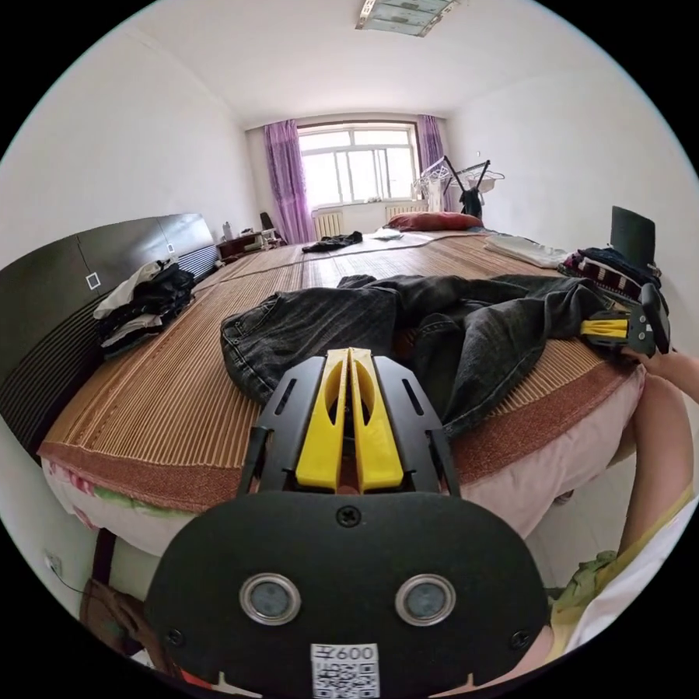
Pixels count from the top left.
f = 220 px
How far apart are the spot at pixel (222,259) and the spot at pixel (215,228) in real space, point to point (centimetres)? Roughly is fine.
44 cm.
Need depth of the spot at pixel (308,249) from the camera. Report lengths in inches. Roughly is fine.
54 in.
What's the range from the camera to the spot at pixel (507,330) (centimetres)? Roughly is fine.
30 cm.
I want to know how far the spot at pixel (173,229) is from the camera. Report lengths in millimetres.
1267 mm.
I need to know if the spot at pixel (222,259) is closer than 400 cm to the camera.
Yep.
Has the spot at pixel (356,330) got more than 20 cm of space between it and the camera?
Yep.
